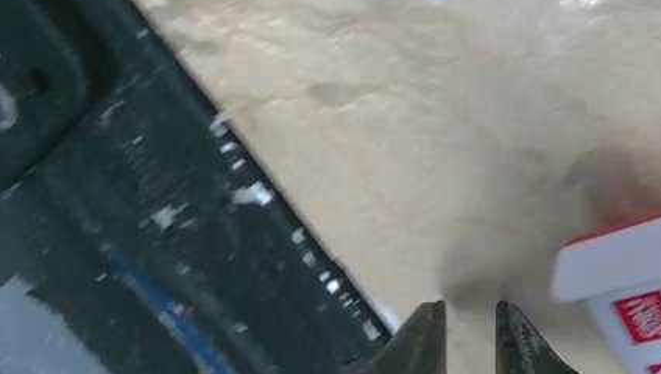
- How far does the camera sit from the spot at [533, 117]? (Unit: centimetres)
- 12.0cm
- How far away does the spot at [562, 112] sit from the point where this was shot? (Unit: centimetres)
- 11.7cm
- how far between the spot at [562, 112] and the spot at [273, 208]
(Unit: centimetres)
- 7.5cm
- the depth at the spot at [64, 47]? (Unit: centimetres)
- 16.4cm
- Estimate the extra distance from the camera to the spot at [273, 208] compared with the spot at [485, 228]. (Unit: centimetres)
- 2.8cm
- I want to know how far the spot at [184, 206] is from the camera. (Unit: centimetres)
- 18.1cm
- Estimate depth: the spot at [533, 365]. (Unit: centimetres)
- 9.8cm
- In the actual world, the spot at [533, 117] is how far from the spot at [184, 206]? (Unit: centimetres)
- 9.6cm
